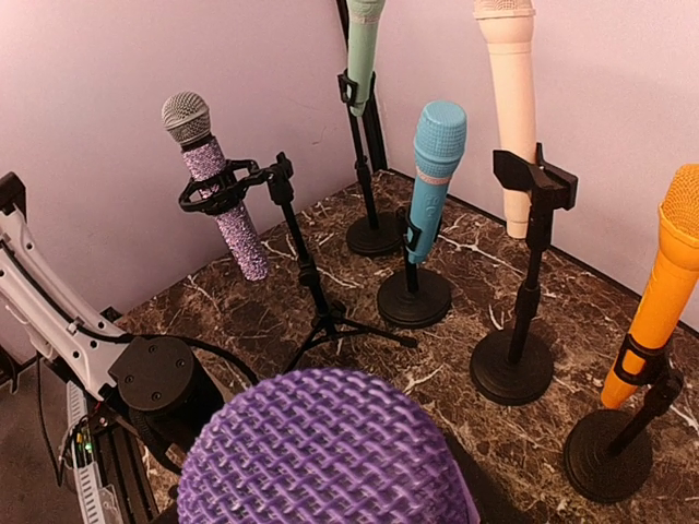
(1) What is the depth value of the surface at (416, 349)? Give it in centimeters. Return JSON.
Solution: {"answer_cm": 48.6}
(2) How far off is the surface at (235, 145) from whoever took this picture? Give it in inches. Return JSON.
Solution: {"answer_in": 28.2}
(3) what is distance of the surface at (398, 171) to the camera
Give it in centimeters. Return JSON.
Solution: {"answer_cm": 89.8}
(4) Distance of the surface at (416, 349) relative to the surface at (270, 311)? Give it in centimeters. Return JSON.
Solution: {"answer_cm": 24.7}
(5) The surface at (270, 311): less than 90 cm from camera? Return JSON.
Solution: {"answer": true}
